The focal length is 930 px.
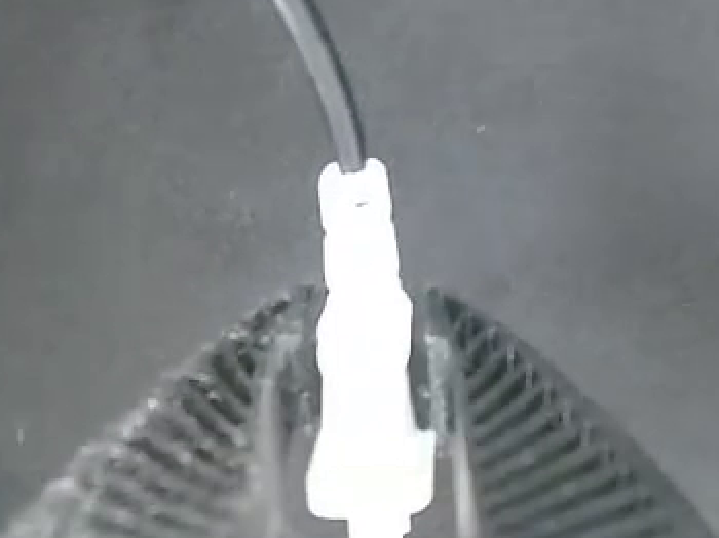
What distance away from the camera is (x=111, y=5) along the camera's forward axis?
6.96 inches

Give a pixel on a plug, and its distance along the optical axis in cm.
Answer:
[358,247], 12.0 cm

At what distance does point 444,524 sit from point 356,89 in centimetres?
9.7

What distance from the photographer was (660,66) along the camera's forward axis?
17.6cm

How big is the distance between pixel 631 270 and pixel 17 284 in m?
0.13

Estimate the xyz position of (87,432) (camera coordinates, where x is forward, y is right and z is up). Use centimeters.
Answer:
(20.8, -5.8, -3.5)

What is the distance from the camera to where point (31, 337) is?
20.1cm

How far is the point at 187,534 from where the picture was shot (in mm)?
91

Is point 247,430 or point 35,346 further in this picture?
point 35,346

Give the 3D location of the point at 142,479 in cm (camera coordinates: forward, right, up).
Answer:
(9.7, -2.1, -2.1)

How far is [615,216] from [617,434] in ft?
0.31

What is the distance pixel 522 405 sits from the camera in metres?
0.11

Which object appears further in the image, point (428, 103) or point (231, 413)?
point (428, 103)

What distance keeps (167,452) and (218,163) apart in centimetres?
9.5

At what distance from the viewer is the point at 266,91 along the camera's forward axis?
181mm

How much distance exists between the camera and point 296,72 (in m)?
0.18

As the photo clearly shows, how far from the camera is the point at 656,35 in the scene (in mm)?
174

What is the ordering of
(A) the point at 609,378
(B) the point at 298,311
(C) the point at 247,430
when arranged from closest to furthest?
(C) the point at 247,430
(B) the point at 298,311
(A) the point at 609,378
